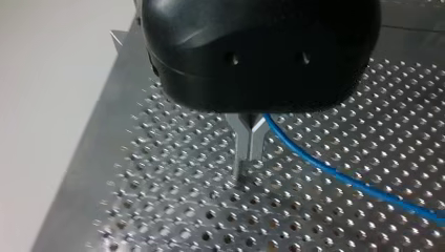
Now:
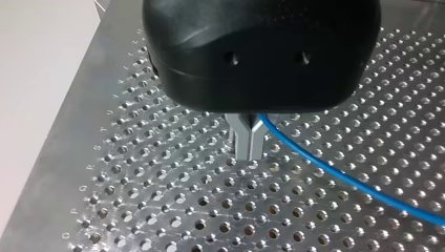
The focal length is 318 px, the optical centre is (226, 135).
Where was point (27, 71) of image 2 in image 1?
[48, 107]
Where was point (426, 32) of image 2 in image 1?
[431, 63]
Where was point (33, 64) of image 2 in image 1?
[53, 100]
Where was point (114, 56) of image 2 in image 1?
[128, 91]
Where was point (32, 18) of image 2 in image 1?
[51, 52]
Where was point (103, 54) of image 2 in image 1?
[117, 89]
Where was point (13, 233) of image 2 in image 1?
out of view
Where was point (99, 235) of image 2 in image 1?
out of view
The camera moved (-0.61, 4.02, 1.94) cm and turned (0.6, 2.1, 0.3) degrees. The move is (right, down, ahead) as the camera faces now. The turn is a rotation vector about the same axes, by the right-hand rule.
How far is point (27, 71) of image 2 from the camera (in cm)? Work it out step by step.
In image 1: (48, 107)
Lens distortion: small
With the camera's turn undone = (48, 107) rotated by (-0.6, -2.1, -0.3) degrees = (32, 111)
Disparity in y = 111 − 71 = 40 px
Pixels from centre = 111 − 135 = -24 px
Depth = (focal length × move down − pixels from centre × move ahead) ÷ disparity = (318 × 4.02 − (-24) × 1.94) ÷ 40 = (1278.36 − (-46.56)) ÷ 40 = 1324.92 ÷ 40 = 33.1 cm
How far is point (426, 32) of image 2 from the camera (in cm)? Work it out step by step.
In image 1: (431, 63)
Lens distortion: small
With the camera's turn undone = (431, 63) rotated by (-0.6, -2.1, -0.3) degrees = (414, 67)
Disparity in y = 67 − 32 = 35 px
Pixels from centre = 67 − 135 = -68 px
Depth = (focal length × move down − pixels from centre × move ahead) ÷ disparity = (318 × 4.02 − (-68) × 1.94) ÷ 35 = (1278.36 − (-131.92)) ÷ 35 = 1410.28 ÷ 35 = 40.3 cm
